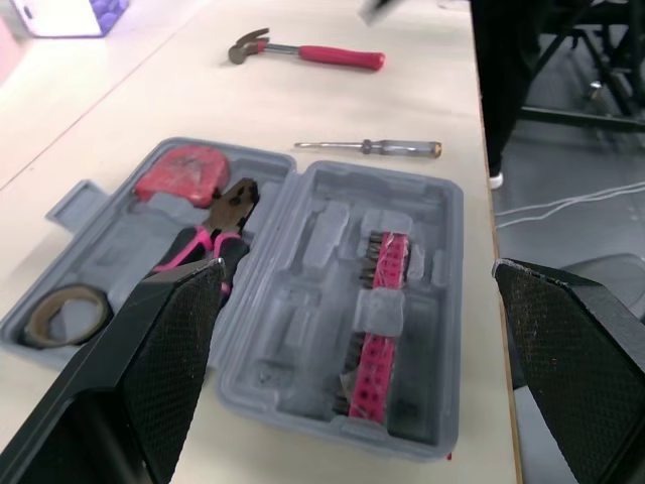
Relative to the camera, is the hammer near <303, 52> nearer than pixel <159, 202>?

No

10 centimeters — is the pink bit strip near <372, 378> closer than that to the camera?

No

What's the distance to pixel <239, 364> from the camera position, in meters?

Around 0.215 meters

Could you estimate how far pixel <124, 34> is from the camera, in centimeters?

Around 52.0 centimeters

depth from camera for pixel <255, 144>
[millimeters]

Around 358 millimeters

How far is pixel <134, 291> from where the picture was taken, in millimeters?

Around 72 millimeters

